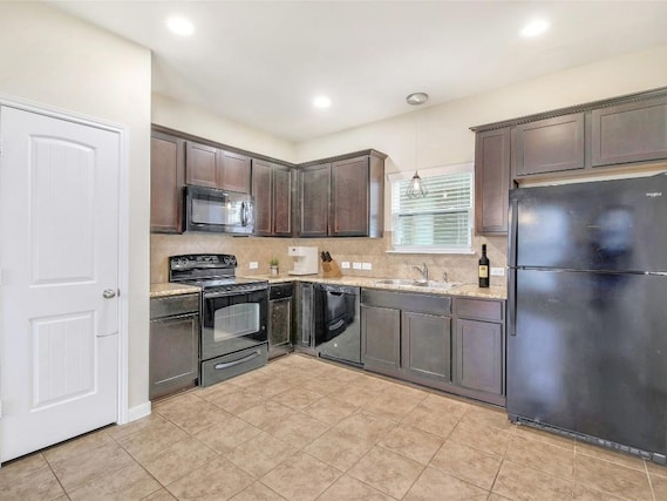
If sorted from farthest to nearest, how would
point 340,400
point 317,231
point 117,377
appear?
point 317,231 → point 340,400 → point 117,377

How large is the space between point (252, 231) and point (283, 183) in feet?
2.85

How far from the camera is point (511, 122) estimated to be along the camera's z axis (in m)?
3.04

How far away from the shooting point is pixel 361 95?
11.7 ft

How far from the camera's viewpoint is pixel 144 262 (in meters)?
2.68

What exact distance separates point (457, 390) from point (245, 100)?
11.9 ft

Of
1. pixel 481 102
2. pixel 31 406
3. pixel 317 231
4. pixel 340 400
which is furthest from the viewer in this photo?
pixel 317 231

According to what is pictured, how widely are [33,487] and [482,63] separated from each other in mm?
4305

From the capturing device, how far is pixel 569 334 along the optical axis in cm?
240

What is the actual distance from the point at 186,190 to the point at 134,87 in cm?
106

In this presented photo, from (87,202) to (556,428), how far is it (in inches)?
146

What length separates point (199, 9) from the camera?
2280mm

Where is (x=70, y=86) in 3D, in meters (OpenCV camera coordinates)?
(-1.79, -1.12, 2.29)

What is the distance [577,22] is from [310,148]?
3333mm

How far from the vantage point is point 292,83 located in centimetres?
332

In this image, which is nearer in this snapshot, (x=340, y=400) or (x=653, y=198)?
(x=653, y=198)

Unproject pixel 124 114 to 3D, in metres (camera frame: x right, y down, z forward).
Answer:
(-1.59, -1.03, 2.56)

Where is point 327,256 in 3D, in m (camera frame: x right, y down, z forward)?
(-0.08, 0.08, 4.52)

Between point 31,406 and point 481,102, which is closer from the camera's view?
point 31,406

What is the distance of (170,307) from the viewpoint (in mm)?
2932

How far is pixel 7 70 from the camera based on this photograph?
2.03 m

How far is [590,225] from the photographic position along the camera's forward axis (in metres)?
2.33
